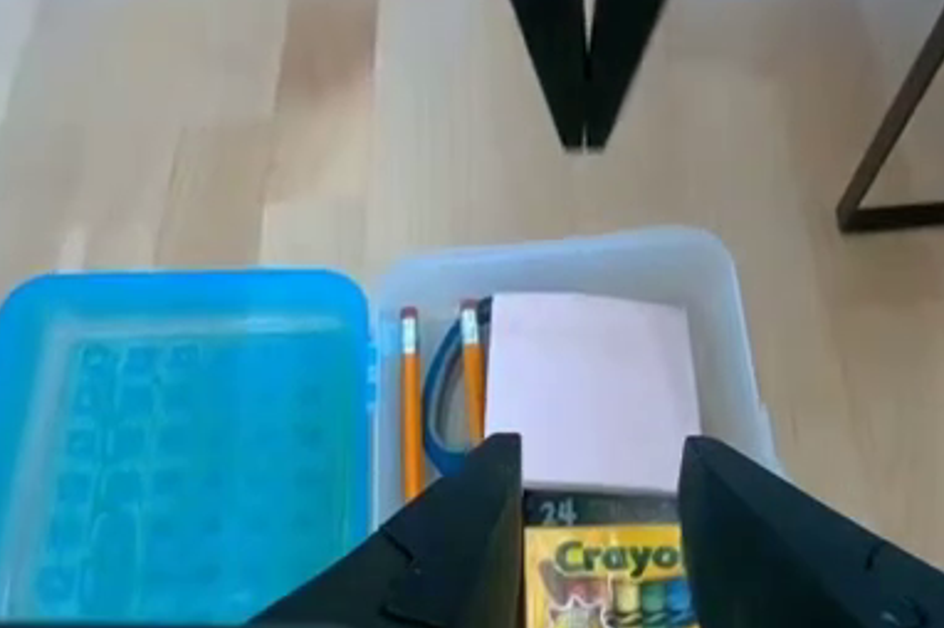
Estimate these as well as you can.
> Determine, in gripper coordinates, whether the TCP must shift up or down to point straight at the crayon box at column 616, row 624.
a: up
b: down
b
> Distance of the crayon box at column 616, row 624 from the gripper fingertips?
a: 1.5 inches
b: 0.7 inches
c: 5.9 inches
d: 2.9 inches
c
